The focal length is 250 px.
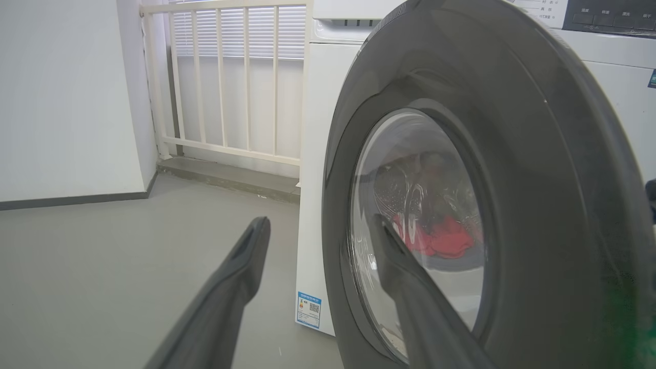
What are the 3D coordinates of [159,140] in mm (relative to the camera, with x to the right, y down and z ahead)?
(-1248, -421, 1805)

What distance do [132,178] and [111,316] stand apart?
1004mm

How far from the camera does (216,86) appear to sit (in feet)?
4.987

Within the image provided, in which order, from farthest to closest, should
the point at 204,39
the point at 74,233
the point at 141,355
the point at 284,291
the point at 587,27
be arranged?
the point at 204,39 → the point at 74,233 → the point at 284,291 → the point at 141,355 → the point at 587,27

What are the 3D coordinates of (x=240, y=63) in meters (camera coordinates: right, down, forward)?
(-0.510, -0.773, 1.415)

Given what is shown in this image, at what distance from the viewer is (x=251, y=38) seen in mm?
1328

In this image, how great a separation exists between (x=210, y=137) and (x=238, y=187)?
0.404m

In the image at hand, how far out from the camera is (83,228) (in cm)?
114.0

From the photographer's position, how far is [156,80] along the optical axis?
1.595 meters

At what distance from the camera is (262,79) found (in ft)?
4.631

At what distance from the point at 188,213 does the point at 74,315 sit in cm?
70.2

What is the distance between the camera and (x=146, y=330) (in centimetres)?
68.0

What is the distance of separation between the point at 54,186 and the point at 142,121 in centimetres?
58.5

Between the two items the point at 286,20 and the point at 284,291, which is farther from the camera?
the point at 286,20

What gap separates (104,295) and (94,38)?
1.217 metres

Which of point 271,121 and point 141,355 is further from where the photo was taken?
point 271,121

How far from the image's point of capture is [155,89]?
63.74 inches

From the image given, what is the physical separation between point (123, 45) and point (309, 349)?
162.8 cm

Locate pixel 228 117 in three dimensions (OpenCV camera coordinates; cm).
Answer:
(-64.4, -51.8, 158.7)

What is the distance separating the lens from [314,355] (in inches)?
25.90

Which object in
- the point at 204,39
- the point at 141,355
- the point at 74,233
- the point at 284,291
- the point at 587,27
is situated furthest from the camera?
the point at 204,39

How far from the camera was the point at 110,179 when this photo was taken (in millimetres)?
1389

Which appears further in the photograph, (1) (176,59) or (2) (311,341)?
(1) (176,59)
